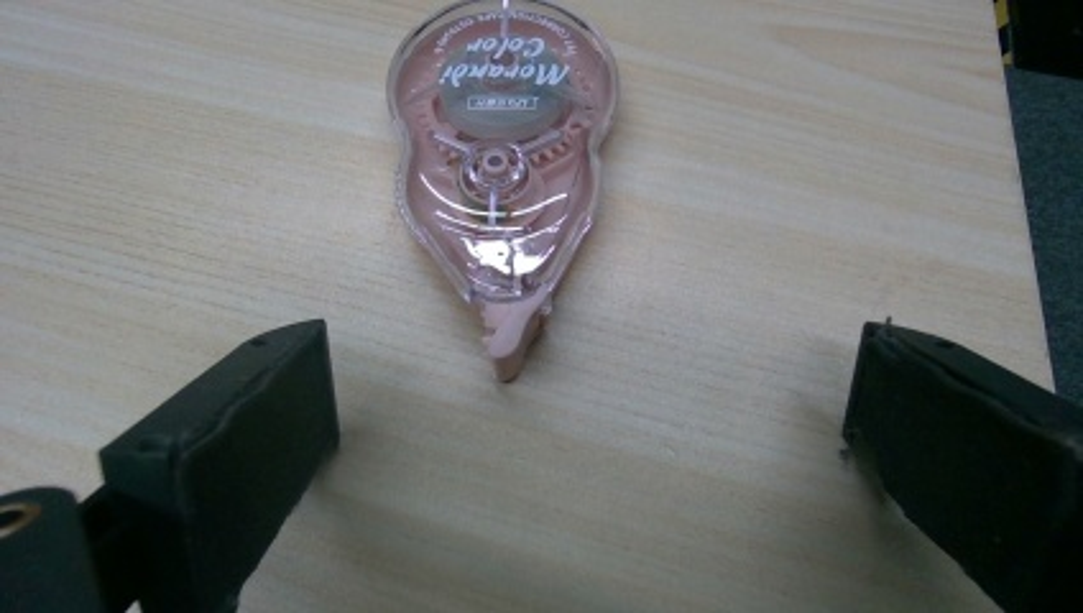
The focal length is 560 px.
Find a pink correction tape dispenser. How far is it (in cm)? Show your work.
Position in the image: (501, 80)
Edge pixels: (397, 190), (596, 190)
Apparent span = 596 - 397 = 199 px
True span: about 4.0 cm
Distance from the camera = focal length * true span / apparent span = 560 * 4.0 / 199 = 11.3 cm
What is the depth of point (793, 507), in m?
0.094
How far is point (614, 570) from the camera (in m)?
0.090
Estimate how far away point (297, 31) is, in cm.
15.0
